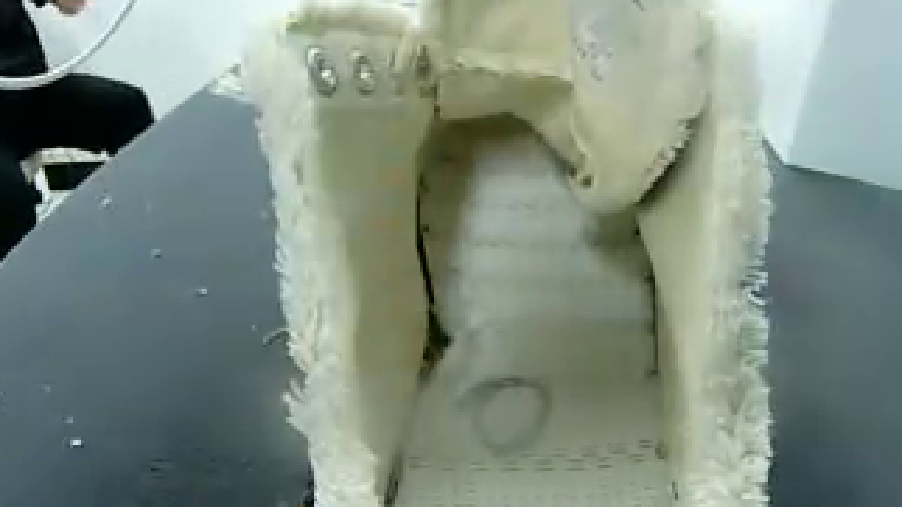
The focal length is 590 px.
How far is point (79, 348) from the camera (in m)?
0.152
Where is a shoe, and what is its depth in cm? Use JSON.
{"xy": [525, 357], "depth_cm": 15.3}
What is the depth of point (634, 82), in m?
0.125
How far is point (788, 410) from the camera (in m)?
0.167
